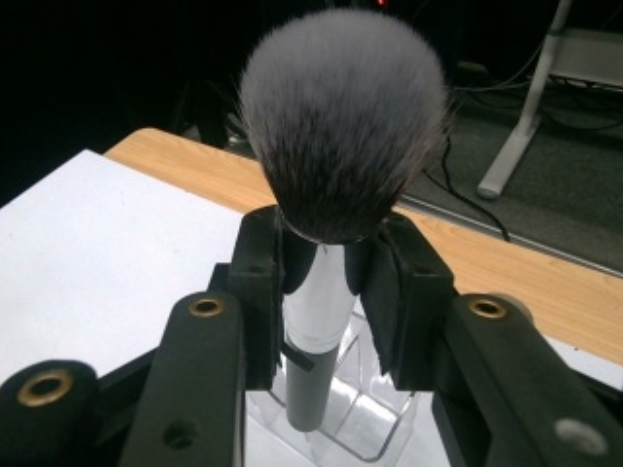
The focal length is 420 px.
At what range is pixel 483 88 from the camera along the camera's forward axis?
181.4 centimetres

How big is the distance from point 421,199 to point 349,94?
1.447m

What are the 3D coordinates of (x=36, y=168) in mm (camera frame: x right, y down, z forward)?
(-736, -175, 1086)

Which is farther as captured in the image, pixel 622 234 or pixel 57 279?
pixel 622 234

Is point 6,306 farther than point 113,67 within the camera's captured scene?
No

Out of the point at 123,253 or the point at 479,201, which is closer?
the point at 123,253

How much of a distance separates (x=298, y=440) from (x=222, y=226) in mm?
238

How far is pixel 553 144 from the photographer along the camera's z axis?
1.581 metres

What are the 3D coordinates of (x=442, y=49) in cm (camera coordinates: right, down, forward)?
(45.4, -63.9, 148.8)

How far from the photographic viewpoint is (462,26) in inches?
55.71

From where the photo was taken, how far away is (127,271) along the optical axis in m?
0.412

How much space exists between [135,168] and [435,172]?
3.960 feet

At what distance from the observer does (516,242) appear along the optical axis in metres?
1.290

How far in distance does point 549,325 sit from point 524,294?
32 millimetres

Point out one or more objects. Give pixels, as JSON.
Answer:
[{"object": "dark handle", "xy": [306, 390]}]

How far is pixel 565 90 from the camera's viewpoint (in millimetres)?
1812

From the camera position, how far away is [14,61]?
952 mm

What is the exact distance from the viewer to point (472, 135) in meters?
1.679
